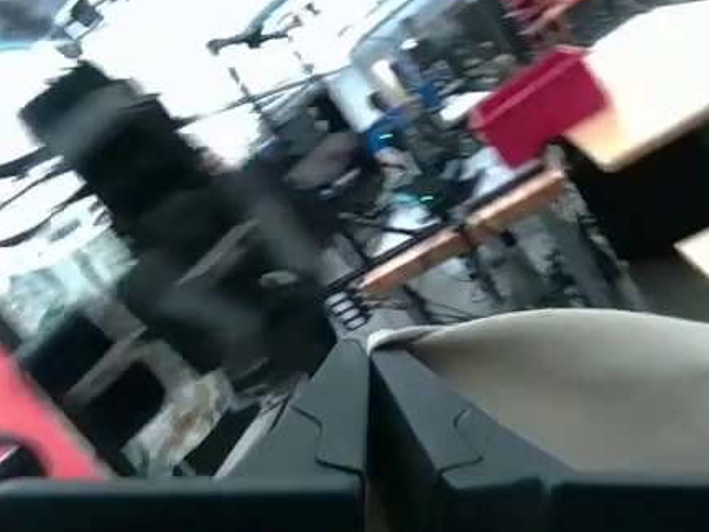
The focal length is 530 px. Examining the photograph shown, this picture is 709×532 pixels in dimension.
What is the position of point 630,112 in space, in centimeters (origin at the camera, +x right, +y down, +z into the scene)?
(81.1, -45.0, 163.0)

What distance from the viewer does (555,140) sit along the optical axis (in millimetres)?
1892

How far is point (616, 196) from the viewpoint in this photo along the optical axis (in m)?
2.242

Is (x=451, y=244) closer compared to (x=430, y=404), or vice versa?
(x=430, y=404)

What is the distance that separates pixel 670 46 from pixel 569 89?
15.26 inches

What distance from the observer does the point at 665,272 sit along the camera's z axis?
218.6 centimetres

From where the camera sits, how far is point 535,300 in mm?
2415

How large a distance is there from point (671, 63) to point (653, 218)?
2.164ft

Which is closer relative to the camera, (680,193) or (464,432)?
(464,432)

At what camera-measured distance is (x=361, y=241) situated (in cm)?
217.5

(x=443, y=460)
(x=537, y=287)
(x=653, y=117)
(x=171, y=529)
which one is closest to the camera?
(x=171, y=529)

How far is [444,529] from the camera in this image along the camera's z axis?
64 mm

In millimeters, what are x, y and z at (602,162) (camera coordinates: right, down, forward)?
(665, -278, 1482)

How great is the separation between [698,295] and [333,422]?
7.377 ft

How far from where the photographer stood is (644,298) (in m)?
2.133

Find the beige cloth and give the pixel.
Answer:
(611, 386)

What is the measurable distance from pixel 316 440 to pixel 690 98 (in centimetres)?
168.6

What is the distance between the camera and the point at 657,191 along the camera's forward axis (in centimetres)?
210.5
